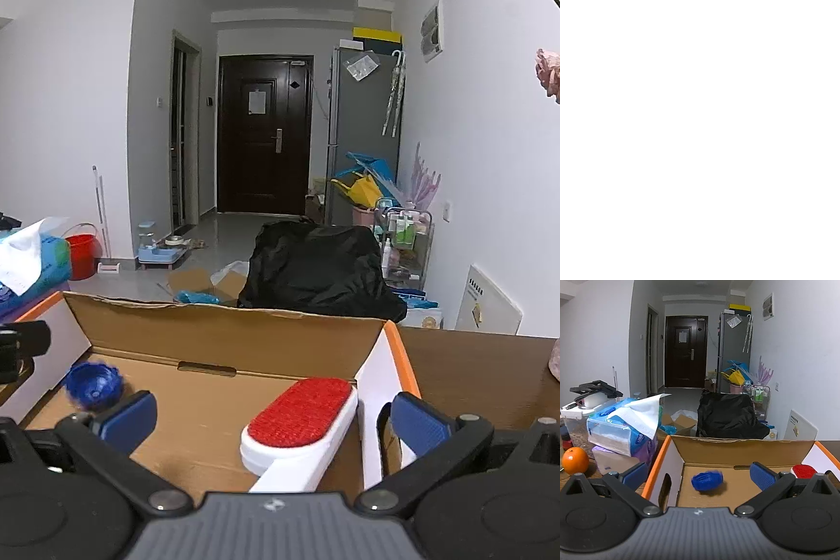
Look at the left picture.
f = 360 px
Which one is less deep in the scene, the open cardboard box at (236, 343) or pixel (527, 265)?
open cardboard box at (236, 343)
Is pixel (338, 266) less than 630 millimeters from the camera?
No.
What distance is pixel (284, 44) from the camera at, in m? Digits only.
3.713
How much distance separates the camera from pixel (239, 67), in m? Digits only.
3.873
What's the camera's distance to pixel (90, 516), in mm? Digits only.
43
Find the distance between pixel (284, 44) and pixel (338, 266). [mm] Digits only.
3697
